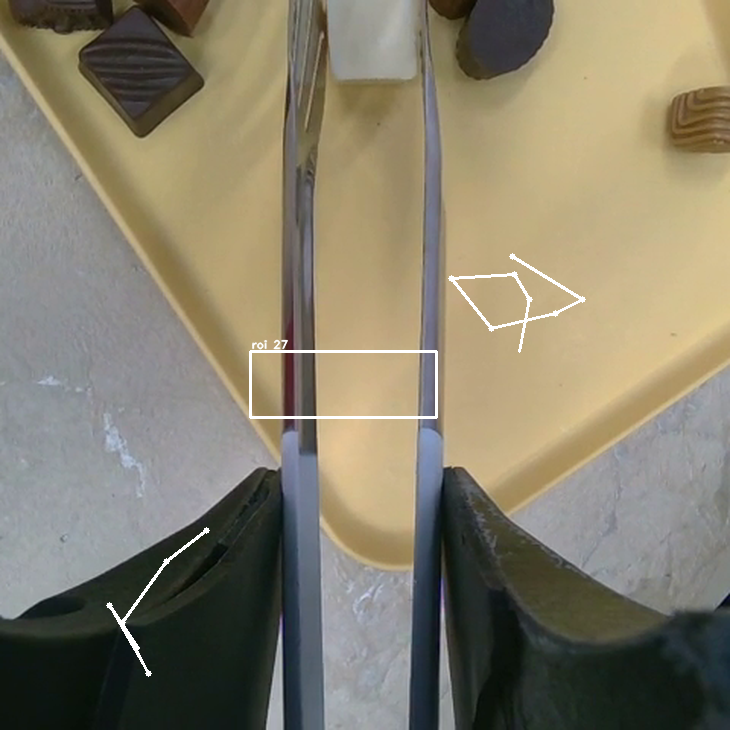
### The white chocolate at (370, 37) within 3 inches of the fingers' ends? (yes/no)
No

